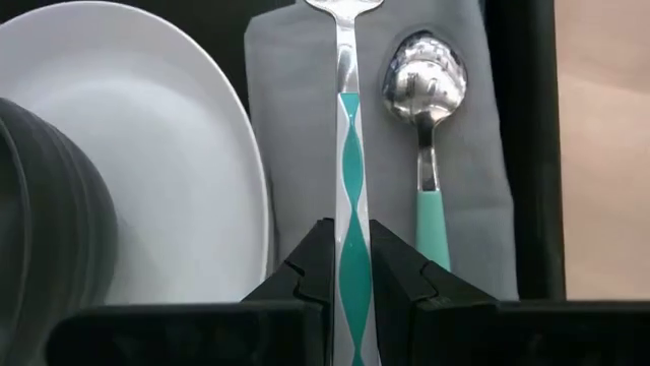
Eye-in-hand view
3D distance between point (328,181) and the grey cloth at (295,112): 4.2 cm
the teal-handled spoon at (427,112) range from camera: 15.4 cm
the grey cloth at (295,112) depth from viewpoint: 17.6 cm
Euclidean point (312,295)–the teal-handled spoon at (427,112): 11.8 cm
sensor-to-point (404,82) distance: 15.7 cm
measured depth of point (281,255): 16.9 cm
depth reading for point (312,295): 6.1 cm
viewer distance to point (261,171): 15.9 cm
